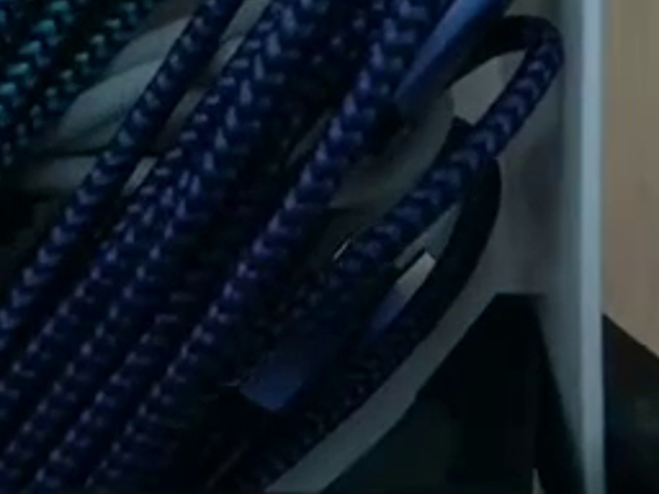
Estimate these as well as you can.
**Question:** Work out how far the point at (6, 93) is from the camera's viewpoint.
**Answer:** 9.9 cm

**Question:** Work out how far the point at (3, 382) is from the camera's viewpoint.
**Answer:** 10.3 cm

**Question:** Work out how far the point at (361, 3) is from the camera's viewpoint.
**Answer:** 9.3 cm

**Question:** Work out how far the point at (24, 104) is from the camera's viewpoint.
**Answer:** 10.1 cm

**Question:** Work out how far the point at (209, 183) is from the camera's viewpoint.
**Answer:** 9.5 cm

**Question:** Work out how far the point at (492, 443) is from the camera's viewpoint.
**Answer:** 6.6 cm

